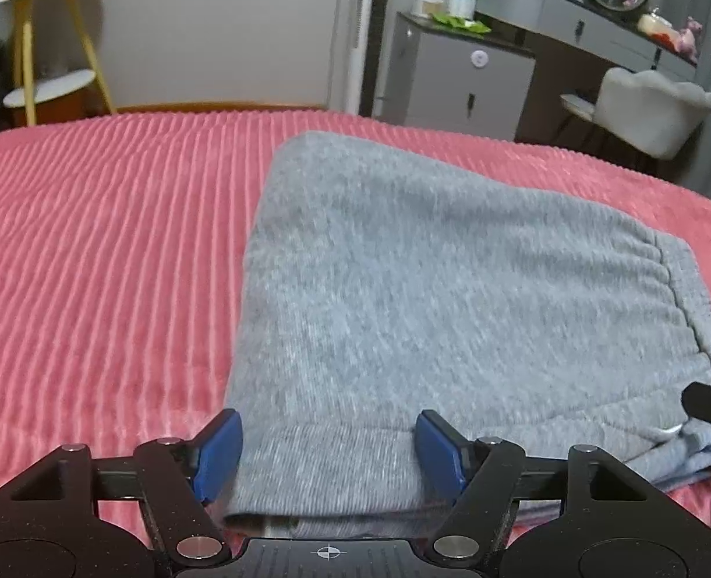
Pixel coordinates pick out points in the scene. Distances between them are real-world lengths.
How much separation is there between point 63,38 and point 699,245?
2.038 metres

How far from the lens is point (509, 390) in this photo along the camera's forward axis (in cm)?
19.4

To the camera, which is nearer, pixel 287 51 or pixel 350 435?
pixel 350 435

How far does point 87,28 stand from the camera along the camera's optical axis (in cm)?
129.8

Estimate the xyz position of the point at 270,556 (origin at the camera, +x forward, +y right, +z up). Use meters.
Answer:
(0.058, -0.013, -0.041)

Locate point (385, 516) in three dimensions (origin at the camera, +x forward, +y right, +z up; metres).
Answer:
(0.148, 0.012, -0.084)

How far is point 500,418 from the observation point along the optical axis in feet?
0.592

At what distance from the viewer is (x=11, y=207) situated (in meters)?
0.301

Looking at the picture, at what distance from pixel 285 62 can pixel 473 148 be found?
139.7 centimetres

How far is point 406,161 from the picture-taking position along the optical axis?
0.888 ft

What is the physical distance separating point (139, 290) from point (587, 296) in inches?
10.87

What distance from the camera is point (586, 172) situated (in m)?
0.488

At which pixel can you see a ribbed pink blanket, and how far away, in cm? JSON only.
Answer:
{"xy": [52, 256], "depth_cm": 26.7}

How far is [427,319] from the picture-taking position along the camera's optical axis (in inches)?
8.71

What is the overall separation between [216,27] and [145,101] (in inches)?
16.97

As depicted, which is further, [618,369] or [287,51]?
[287,51]

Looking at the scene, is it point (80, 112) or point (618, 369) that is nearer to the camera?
point (618, 369)

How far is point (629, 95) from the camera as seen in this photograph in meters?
1.090
